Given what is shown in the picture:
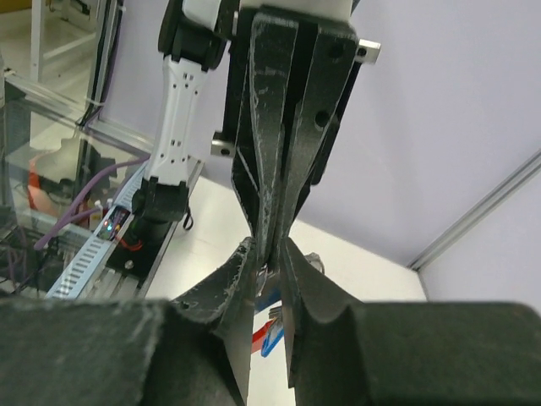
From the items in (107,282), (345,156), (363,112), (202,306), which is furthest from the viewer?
(345,156)

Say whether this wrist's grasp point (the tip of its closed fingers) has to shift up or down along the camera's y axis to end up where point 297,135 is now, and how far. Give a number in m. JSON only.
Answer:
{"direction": "up", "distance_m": 0.053}

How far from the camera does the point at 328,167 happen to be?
0.858 m

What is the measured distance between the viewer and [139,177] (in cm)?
72.7

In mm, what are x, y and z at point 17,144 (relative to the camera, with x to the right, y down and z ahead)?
(-537, -129, 687)

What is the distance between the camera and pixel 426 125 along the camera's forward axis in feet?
2.534

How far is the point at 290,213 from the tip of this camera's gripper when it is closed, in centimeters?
2.3

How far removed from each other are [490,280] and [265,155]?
85.2 cm

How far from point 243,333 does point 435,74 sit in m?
0.781

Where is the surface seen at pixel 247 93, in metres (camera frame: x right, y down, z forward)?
(-0.014, -0.062, 0.182)

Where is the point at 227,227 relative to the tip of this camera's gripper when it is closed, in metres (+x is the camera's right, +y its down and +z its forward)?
(-0.098, 0.033, 0.595)

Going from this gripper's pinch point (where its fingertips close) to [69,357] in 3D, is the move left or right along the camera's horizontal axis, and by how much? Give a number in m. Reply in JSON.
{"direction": "left", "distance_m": 0.018}

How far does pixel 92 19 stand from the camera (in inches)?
115.27

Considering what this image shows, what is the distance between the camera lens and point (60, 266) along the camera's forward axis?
52.2 cm

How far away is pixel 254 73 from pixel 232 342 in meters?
0.134

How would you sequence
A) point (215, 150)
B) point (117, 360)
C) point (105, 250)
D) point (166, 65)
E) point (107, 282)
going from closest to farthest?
point (117, 360) < point (215, 150) < point (166, 65) < point (107, 282) < point (105, 250)

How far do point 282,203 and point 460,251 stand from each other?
0.921 metres

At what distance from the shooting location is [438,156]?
81.7 centimetres

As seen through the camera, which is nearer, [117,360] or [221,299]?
[117,360]

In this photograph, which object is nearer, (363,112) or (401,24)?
(401,24)

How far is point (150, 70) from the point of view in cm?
73.6

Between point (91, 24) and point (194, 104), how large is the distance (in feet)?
10.450

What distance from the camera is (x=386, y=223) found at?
3.139 feet

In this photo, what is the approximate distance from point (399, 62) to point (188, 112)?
464 millimetres

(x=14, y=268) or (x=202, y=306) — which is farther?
(x=14, y=268)

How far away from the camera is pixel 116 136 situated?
0.788m

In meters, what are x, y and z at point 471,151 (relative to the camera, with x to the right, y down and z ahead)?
(0.491, -0.132, 0.803)
